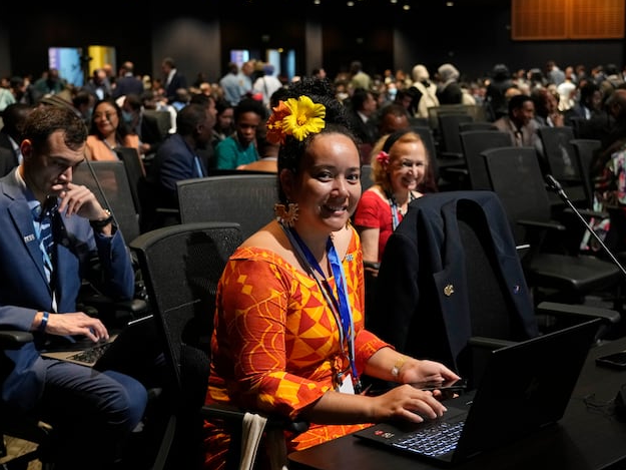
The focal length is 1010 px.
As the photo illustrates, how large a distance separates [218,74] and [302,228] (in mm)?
22204

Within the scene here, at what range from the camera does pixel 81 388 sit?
284cm

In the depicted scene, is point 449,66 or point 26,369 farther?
point 449,66

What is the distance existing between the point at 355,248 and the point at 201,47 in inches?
852

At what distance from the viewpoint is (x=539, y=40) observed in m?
27.4

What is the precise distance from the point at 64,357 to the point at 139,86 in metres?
12.8

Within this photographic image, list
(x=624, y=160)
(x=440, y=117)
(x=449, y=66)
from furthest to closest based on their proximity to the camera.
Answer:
(x=449, y=66)
(x=440, y=117)
(x=624, y=160)

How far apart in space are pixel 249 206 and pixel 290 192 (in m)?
1.35

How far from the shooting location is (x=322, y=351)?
217cm

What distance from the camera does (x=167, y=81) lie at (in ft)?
54.7

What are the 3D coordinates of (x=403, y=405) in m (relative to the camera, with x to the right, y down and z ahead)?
(0.17, 0.32, 1.89)

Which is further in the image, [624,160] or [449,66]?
[449,66]

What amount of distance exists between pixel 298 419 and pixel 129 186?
9.52 feet

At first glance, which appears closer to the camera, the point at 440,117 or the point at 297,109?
the point at 297,109

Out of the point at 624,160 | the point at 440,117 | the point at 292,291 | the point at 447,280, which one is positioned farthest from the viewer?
the point at 440,117

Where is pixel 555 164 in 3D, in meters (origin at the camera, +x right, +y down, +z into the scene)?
(1.69, -0.49, 7.06)

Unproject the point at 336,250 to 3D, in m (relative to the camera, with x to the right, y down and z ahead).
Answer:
(0.05, 0.03, 2.33)

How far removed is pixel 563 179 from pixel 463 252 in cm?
439

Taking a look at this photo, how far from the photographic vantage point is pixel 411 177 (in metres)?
4.05

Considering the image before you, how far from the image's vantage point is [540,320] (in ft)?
18.8

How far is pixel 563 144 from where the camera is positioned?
279 inches

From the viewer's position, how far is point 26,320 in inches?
110

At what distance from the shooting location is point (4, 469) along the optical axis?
347 centimetres
